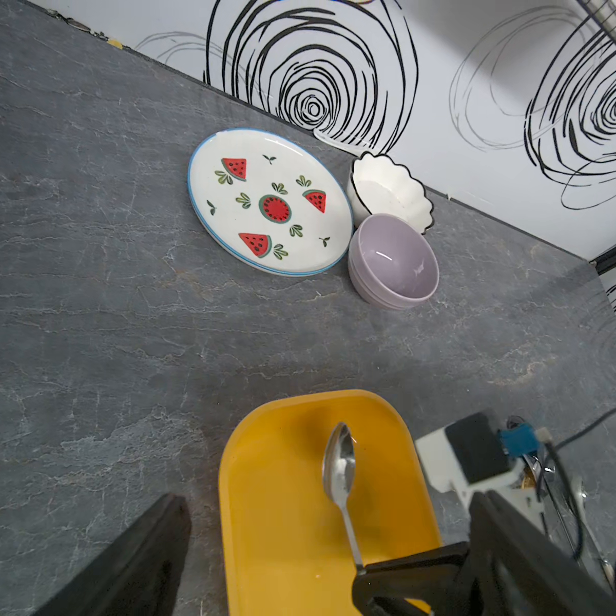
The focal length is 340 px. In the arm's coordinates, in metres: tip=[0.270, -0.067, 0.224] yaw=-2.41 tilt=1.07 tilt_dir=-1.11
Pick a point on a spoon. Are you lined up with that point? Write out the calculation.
Spoon: at (339, 452)
Spot straight below the gripper: (219, 519)
Offset right in the picture ≈ 0.077 m
Offset up in the picture ≈ 0.040 m
Picture right, in the arm's axes = (cos(yaw), sin(yaw)) = (cos(-2.41), sin(-2.41)) = (-0.744, -0.668)
Picture up, in the arm's axes = (-sin(yaw), cos(yaw)) = (0.668, -0.744)
Move = offset right · picture right + offset up · picture up = 0.077 · (-0.744, -0.668) + 0.040 · (0.668, -0.744) = (-0.031, -0.081) m
New position = tip + move = (0.270, -0.067) + (-0.031, -0.081) = (0.239, -0.148) m
Length of the move = √((-0.031)² + (-0.081)²) = 0.087 m
Lined up (within 0.02 m)? 0.087 ≥ 0.02, so no
